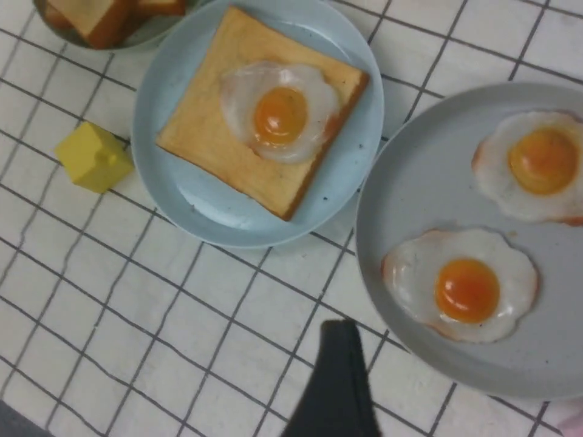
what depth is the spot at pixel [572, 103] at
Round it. 0.34m
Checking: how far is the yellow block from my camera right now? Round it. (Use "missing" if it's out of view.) 0.40m
